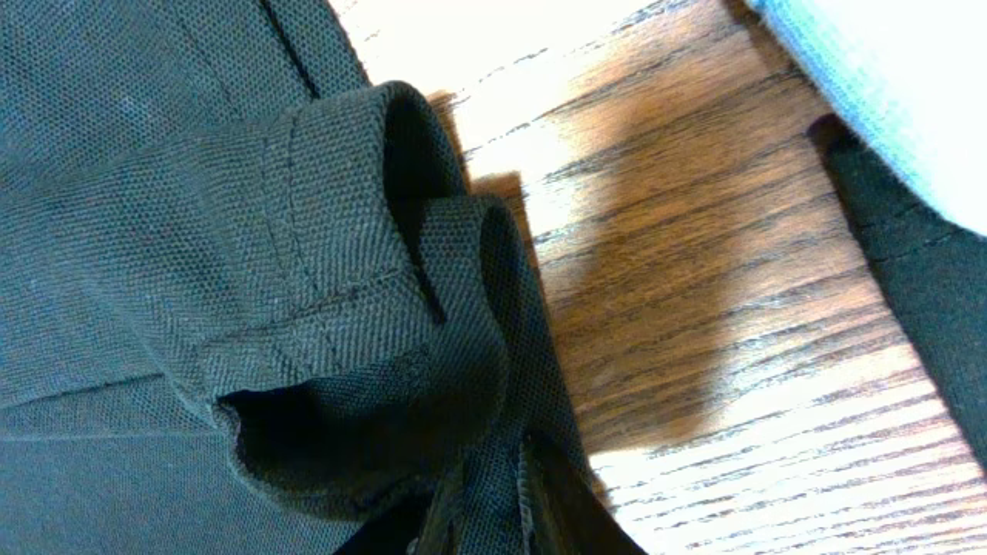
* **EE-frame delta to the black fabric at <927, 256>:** 6.3 centimetres to the right, 4.4 centimetres up and 0.6 centimetres back
